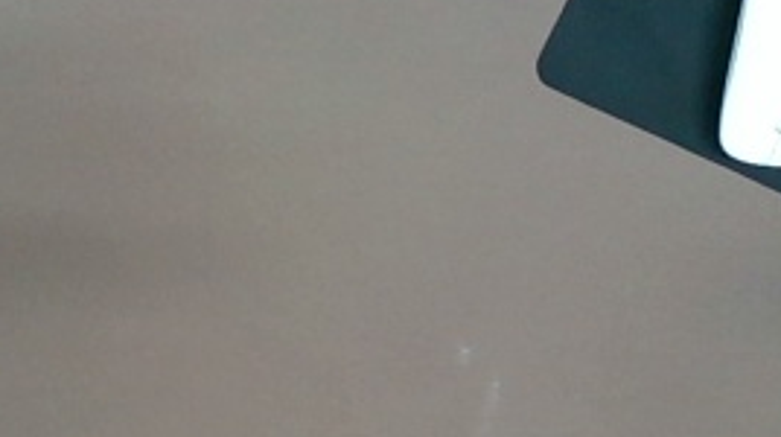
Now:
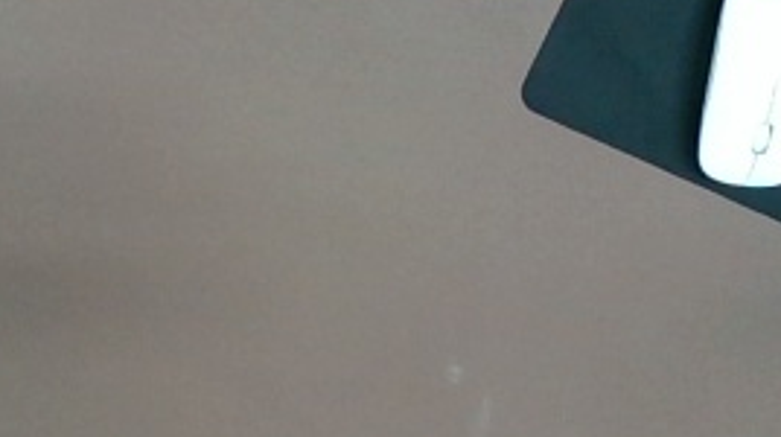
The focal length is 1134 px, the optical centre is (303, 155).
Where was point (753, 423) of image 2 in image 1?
[768, 408]
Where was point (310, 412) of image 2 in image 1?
[314, 393]
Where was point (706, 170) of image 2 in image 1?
[727, 148]
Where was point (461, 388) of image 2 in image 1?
[470, 370]
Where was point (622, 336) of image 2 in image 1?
[636, 318]
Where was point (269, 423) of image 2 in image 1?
[272, 405]
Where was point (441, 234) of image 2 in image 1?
[451, 212]
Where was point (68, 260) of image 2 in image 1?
[65, 237]
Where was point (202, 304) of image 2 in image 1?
[204, 283]
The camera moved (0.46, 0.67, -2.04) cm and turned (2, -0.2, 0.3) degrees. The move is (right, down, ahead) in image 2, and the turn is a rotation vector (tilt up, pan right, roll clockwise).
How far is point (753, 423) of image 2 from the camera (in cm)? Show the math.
Match in image 1: (768, 408)
Lens distortion: small
Without the rotation = (768, 408) rotated by (-2, 0.2, -0.3) degrees = (778, 448)
Disparity in x = 778 - 753 = 25 px
Pixels from centre = 778 - 303 = 475 px
Depth = (focal length · move right - pixels from centre · move ahead) / disparity = (1134 · 0.46 - 475 · (-2.04)) / 25 = (521.64 - (-969)) / 25 = 1490.64 / 25 = 59.6 cm
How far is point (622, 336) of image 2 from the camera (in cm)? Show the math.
Match in image 1: (636, 318)
Lens distortion: small
Without the rotation = (636, 318) rotated by (-2, 0.2, -0.3) degrees = (643, 357)
Disparity in x = 643 - 622 = 21 px
Pixels from centre = 643 - 303 = 340 px
Depth = (focal length · move right - pixels from centre · move ahead) / disparity = (1134 · 0.46 - 340 · (-2.04)) / 21 = (521.64 - (-693.6)) / 21 = 1215.24 / 21 = 57.9 cm
